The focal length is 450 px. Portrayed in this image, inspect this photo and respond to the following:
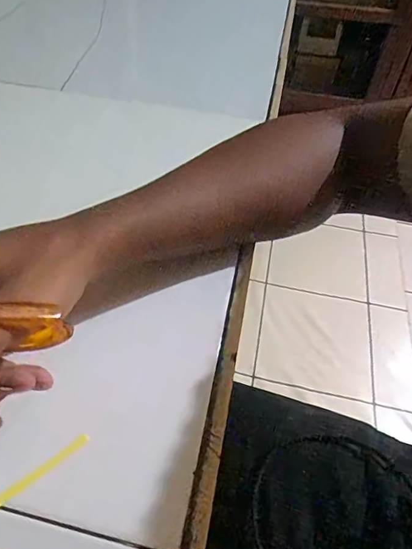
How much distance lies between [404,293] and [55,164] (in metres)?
1.08

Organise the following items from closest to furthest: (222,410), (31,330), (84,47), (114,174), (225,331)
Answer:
1. (31,330)
2. (222,410)
3. (225,331)
4. (114,174)
5. (84,47)

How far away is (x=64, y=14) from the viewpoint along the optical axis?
1.14m

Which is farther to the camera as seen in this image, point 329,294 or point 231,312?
point 329,294

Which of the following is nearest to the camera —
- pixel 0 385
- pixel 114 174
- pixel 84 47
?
pixel 0 385

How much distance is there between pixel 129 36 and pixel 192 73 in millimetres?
218

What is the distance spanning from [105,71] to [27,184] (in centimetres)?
88.3

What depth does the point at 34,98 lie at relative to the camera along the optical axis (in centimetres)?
47.1

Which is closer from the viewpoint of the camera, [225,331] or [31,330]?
[31,330]

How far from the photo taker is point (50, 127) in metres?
0.49

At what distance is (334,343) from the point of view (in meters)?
1.20

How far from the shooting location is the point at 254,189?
1.099ft

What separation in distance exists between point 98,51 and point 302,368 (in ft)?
3.33

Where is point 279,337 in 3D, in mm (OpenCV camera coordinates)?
(184, 159, 1161)

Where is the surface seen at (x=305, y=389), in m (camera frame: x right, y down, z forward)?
(0.235, 0.271, 1.091)

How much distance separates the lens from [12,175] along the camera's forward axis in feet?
1.68

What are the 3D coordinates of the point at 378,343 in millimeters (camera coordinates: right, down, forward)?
(451, 179, 1218)

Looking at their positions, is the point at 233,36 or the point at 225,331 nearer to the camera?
the point at 225,331

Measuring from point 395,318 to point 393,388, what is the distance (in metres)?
0.22

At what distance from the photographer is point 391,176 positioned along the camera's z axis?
0.32m

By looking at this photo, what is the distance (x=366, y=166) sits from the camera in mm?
326

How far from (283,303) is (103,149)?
82.9 cm

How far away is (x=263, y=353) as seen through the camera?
1.12 m
